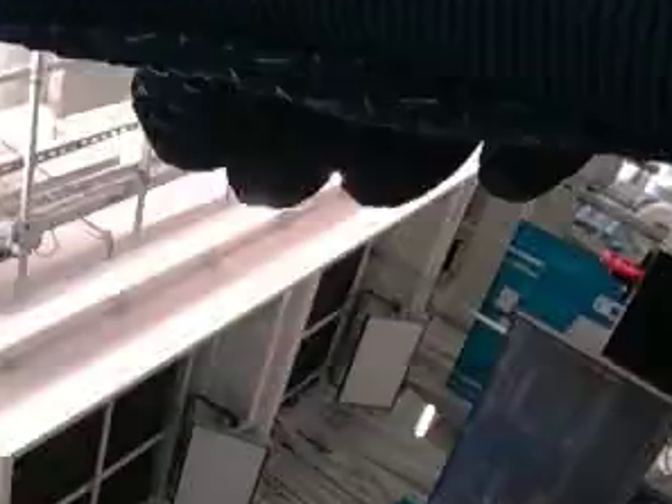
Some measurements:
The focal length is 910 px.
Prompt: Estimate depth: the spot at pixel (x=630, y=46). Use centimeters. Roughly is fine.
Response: Around 6 centimeters.

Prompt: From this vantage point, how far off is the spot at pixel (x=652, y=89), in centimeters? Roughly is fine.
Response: Somewhere near 6 centimeters.

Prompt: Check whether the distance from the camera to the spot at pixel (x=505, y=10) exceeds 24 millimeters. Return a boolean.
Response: true

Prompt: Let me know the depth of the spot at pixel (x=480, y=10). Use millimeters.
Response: The spot at pixel (x=480, y=10) sits about 61 millimeters away.

